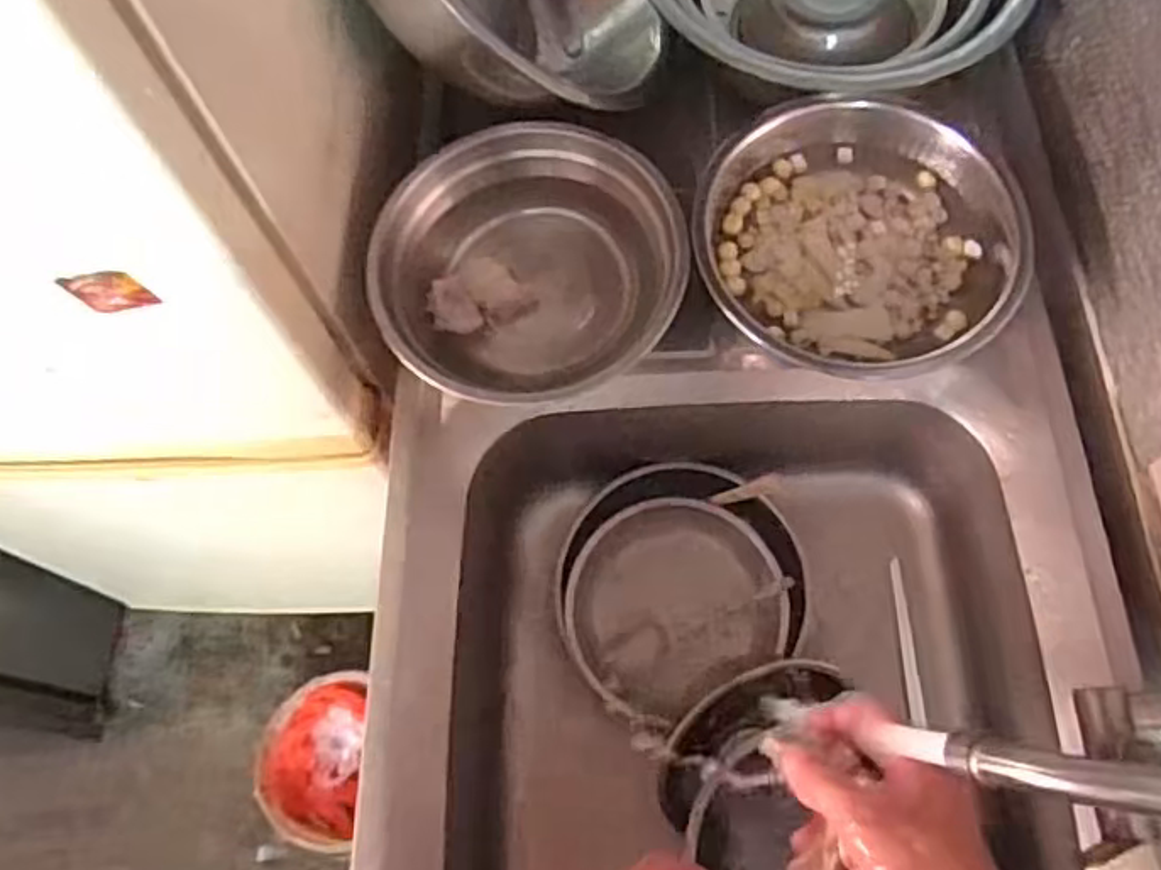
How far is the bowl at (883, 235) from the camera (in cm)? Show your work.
Opposite edges: (693, 235), (1033, 235)
Actual size ≈ 25.7 cm
Size in the image = 1033 - 693 = 340 px
Focal length ≈ 940 px
Distance = focal length × actual size / size in the image = 940 × 25.7 / 340 = 71.1 cm
